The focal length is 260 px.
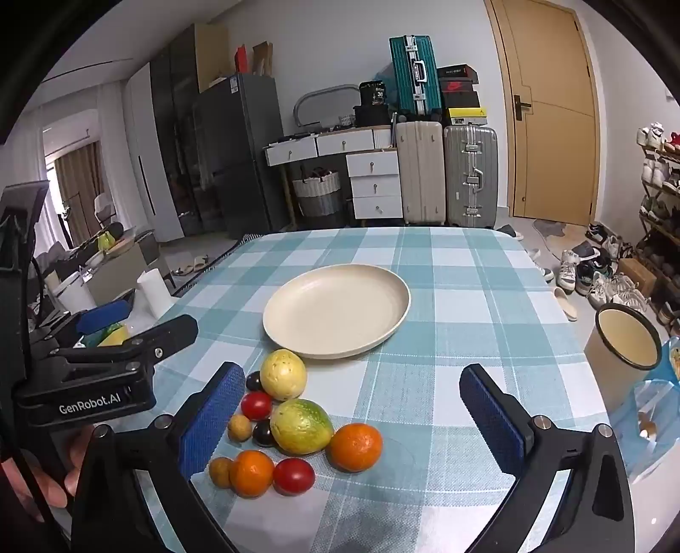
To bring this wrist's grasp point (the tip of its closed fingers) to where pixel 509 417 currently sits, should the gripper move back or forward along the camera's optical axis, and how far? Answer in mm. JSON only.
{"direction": "back", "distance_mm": 63}

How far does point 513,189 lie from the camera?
1.978 meters

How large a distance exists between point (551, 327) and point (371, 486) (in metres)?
0.306

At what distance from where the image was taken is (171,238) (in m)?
2.983

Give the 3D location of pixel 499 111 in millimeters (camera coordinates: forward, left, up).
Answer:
(1621, -1305, 1625)

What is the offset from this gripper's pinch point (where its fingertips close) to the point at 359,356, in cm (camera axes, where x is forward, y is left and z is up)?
(17.6, -0.7, -3.8)

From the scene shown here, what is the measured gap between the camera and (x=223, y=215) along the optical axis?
95.10 inches

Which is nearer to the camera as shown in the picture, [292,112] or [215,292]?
[215,292]

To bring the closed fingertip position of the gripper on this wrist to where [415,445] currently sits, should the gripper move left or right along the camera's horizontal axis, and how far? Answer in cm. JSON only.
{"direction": "right", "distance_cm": 5.5}

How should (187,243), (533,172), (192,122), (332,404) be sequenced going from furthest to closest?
(187,243) → (192,122) → (533,172) → (332,404)

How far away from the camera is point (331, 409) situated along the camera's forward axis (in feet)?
0.817

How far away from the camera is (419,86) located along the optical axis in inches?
51.92

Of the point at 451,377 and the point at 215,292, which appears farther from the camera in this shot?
the point at 215,292

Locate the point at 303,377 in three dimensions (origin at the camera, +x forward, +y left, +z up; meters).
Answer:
(0.250, 0.049, -0.083)

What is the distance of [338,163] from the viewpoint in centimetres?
203.1

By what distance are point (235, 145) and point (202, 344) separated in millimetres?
2277

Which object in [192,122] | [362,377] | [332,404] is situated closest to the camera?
[332,404]

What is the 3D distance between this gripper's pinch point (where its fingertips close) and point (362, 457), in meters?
0.103

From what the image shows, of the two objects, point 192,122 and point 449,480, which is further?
point 192,122

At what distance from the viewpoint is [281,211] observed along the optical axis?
2.372m

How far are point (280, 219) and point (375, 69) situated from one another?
1.728 metres

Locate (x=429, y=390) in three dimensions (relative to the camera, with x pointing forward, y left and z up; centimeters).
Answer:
(25.1, -8.0, -10.0)

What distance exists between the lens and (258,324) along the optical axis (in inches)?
15.10

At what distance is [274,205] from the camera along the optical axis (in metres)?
2.280

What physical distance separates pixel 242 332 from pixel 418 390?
0.878ft

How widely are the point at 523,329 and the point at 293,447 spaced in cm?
31.0

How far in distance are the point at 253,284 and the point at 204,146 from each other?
2.512 metres
